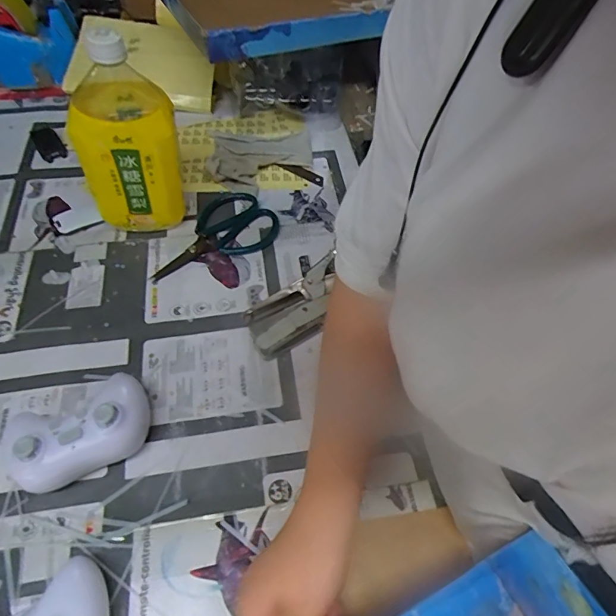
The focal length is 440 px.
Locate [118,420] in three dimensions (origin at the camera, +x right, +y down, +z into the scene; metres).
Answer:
(-0.151, 0.090, 0.348)

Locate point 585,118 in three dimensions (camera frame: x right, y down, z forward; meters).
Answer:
(0.090, -0.061, 0.141)

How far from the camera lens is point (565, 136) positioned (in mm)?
146

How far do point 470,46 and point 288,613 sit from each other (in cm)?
29.8

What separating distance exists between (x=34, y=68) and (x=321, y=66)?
16.86 inches

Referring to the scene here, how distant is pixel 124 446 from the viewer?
0.354 m

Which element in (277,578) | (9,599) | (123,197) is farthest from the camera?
(123,197)

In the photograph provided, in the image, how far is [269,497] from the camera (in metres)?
0.357

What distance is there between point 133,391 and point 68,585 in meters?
0.147

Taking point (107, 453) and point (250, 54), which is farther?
point (250, 54)

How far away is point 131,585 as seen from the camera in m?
0.324

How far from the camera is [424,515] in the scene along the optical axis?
354 millimetres

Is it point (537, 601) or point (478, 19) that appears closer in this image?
point (478, 19)

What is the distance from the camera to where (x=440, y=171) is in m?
0.198

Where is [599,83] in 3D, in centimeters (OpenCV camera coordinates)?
(9.1, -7.1, 13.7)

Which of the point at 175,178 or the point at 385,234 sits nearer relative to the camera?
the point at 385,234

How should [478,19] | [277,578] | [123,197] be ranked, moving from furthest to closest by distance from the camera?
[123,197]
[277,578]
[478,19]

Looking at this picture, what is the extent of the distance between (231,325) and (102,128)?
0.217 m

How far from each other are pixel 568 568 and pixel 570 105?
9.77 inches

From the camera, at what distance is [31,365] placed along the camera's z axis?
42.2 cm

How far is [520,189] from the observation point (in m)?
0.159

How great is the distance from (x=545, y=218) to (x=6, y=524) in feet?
1.408

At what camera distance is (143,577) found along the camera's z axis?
32.8 centimetres
